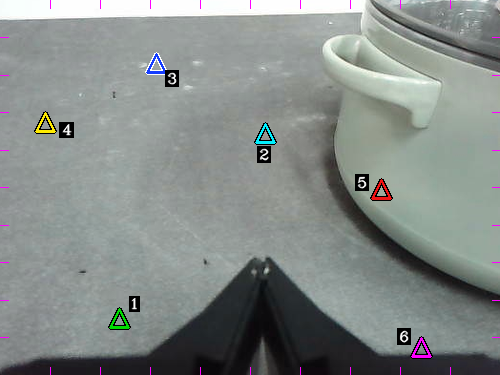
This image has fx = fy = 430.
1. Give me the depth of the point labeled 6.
8.8 in
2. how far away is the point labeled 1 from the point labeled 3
14.7 in
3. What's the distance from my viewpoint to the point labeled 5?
10.0 in
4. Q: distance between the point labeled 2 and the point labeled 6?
9.2 in
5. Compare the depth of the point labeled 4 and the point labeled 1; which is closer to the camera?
the point labeled 1
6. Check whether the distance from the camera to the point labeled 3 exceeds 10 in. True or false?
true
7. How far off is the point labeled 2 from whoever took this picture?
15.7 in
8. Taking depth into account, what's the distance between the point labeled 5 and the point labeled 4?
12.3 in
